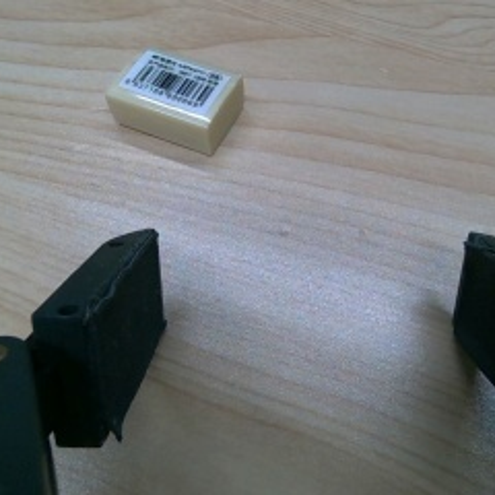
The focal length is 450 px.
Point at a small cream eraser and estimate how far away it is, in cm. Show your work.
Position in the image: (174, 97)
Opposite edges: (119, 80), (236, 119)
Size in the image = √((236 - 119)² + (119 - 80)²) = 123 px
Actual size ≈ 3.4 cm
Depth = focal length · actual size / size in the image = 450 · 3.4 / 123 = 12.4 cm
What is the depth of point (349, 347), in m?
0.102
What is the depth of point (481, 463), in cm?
9.1
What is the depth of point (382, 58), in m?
0.148
